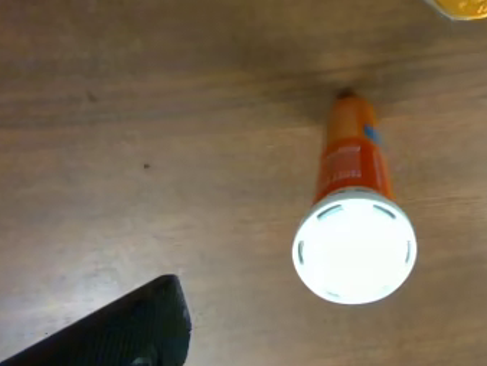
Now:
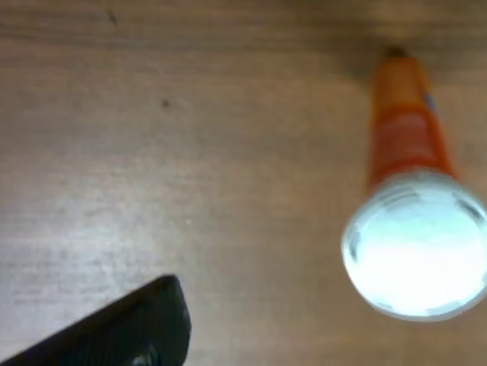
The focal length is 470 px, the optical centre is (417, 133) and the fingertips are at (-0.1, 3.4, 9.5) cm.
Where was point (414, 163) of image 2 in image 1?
[347, 185]
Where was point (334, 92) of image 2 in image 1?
[295, 136]
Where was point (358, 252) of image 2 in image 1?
[304, 257]
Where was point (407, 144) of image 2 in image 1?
[341, 170]
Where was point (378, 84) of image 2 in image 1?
[329, 123]
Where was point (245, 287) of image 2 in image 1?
[240, 324]
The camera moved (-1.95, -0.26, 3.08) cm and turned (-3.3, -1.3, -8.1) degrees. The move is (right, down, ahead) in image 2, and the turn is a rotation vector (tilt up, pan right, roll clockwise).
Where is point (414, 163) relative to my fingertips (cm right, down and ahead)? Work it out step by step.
In image 1: (347, 185)
Lens distortion: small
With the camera's turn undone = (347, 185) rotated by (3.3, 1.3, 8.1) degrees = (353, 148)
Shift in x = 353 − 414 = -61 px
Pixels from centre = 353 − 417 = -64 px
Depth = (focal length × move right − pixels from centre × move ahead) / shift = (470 × (-1.95) − (-64) × 3.08) / (-61) = (-916.5 − (-197.12)) / (-61) = -719.38 / (-61) = 11.8 cm
Right of the camera = (x − centre x) × depth / focal length = (414 − 417) × 11.8 / 470 = -0.1 cm
Down from the camera = (y − centre y) × depth / focal length = (163 − 133) × 11.8 / 470 = 0.8 cm
From the fingertips = (right, down, depth) − fingertips = (-0.1, 0.8, 11.8) − (-0.1, 3.4, 9.5) = (0.0, -2.6, 2.3) cm
If I closed now, would that point be between the fingertips? no
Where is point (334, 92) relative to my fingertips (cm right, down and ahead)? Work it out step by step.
In image 1: (295, 136)
Lens distortion: small
With the camera's turn undone = (295, 136) rotated by (3.3, 1.3, 8.1) degrees = (309, 93)
Shift in x = 309 − 334 = -25 px
Pixels from centre = 309 − 417 = -108 px
Depth = (focal length × move right − pixels from centre × move ahead) / shift = (470 × (-1.95) − (-108) × 3.08) / (-25) = (-916.5 − (-332.64)) / (-25) = -583.86 / (-25) = 23.4 cm
Right of the camera = (x − centre x) × depth / focal length = (334 − 417) × 23.4 / 470 = -4.1 cm
Down from the camera = (y − centre y) × depth / focal length = (92 − 133) × 23.4 / 470 = -2.0 cm
From the fingertips = (right, down, depth) − fingertips = (-4.1, -2.0, 23.4) − (-0.1, 3.4, 9.5) = (-4.0, -5.4, 13.9) cm
If I closed now, would that point be between the fingertips? no
